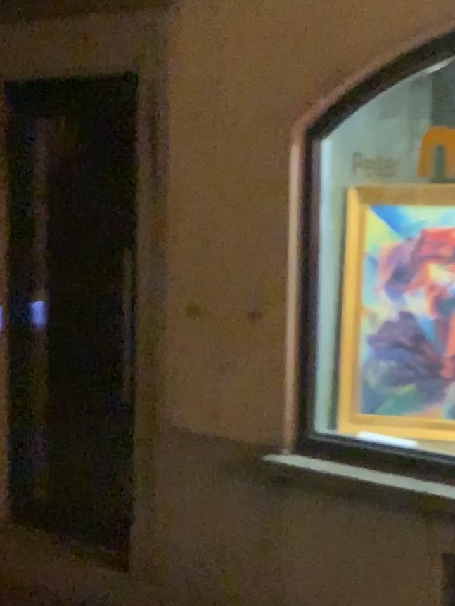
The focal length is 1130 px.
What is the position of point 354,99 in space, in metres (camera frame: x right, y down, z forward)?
(0.41, -0.66, 3.66)

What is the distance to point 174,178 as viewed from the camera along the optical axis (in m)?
4.10

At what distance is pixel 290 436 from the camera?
3.92 meters

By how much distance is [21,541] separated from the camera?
16.2 feet

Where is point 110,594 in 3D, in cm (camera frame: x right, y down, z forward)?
(-45, 113, 440)

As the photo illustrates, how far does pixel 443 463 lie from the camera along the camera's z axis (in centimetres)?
366

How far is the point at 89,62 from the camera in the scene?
14.2 ft

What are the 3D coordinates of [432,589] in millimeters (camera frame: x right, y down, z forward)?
(658, 917, 3615)

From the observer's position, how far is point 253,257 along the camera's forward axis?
391 centimetres

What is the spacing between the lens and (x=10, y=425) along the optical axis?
4.99 m

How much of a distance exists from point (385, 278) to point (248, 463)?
823 mm

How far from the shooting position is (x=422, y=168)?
3.54 meters

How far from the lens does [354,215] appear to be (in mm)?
4045
